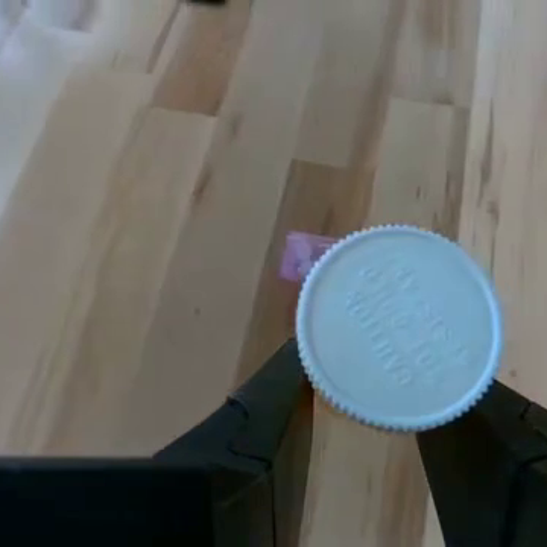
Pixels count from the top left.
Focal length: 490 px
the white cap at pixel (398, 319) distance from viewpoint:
6.7 cm.
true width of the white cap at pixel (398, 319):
2.8 cm.
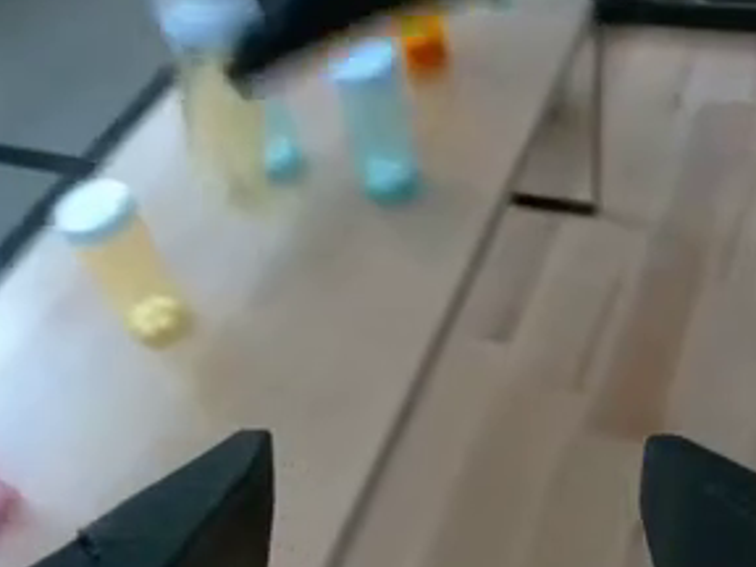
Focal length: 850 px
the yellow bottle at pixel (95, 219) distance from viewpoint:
29.0 cm.
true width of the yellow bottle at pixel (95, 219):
2.5 cm.
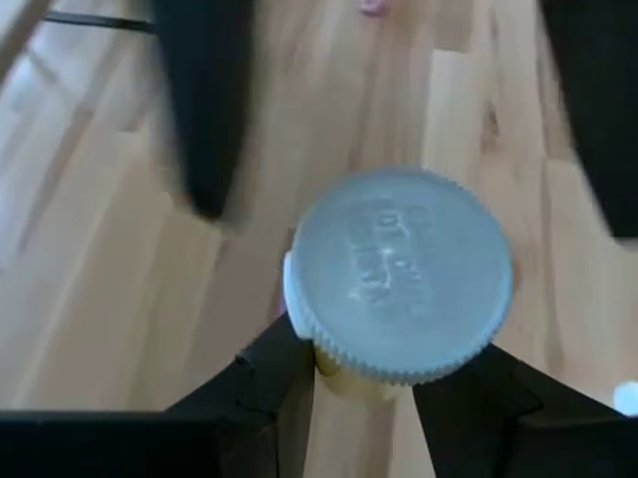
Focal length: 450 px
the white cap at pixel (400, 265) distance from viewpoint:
7.1 cm.
